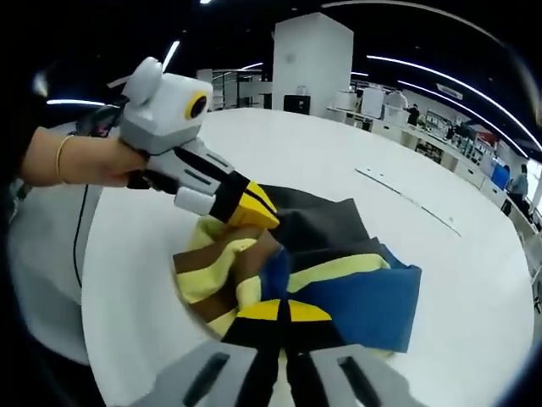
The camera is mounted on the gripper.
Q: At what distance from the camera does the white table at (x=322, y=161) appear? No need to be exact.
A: Close to 0.40 metres.
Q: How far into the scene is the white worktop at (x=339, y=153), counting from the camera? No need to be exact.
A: Roughly 0.47 metres.
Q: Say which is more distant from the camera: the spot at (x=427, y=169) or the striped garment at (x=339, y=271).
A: The spot at (x=427, y=169) is deeper.
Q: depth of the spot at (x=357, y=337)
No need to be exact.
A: I'd estimate 0.08 metres.
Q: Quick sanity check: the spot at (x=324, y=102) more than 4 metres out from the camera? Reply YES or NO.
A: NO
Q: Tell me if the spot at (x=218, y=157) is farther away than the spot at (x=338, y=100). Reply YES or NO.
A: NO
